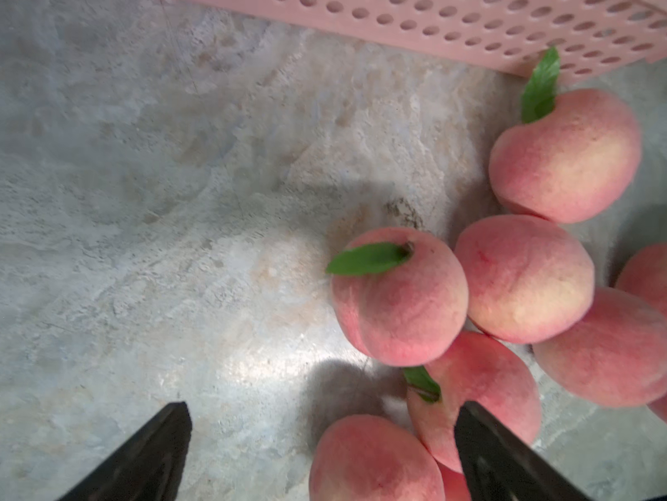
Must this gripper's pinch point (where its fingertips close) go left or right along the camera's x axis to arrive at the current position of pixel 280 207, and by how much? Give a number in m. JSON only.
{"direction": "left", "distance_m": 0.030}

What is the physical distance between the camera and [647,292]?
23.1 cm

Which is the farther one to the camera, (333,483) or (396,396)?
(396,396)

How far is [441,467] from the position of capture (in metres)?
0.184

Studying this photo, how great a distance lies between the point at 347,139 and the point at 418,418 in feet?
0.585

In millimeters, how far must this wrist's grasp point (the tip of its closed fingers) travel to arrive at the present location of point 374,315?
55

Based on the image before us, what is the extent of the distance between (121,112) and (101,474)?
0.537ft

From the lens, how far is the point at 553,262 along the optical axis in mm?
158

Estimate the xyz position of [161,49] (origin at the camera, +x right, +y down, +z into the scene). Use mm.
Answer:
(-96, -105, 153)

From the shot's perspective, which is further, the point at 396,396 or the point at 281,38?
the point at 396,396

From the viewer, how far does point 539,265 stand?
159 millimetres

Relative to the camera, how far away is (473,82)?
205 mm

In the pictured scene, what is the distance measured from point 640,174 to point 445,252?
0.790ft

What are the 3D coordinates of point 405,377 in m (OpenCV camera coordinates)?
(0.050, 0.085, 0.201)

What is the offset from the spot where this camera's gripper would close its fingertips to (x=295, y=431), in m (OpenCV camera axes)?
(-0.024, 0.072, 0.107)

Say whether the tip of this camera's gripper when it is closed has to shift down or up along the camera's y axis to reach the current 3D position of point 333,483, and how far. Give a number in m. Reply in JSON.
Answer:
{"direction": "down", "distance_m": 0.077}

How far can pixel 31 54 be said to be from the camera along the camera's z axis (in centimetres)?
13.8

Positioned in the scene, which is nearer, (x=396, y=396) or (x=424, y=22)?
(x=424, y=22)

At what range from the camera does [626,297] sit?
20.2cm

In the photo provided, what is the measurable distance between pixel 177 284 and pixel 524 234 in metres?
0.209

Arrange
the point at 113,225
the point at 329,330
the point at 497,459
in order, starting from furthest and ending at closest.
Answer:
the point at 329,330
the point at 113,225
the point at 497,459

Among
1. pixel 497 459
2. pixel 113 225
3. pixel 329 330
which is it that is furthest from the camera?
pixel 329 330

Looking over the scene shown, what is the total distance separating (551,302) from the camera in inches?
6.23

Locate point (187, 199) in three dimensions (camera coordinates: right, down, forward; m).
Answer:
(-0.088, -0.028, 0.165)

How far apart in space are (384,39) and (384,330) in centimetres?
16.2

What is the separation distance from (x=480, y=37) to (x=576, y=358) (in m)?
0.204

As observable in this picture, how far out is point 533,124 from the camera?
6.85 inches
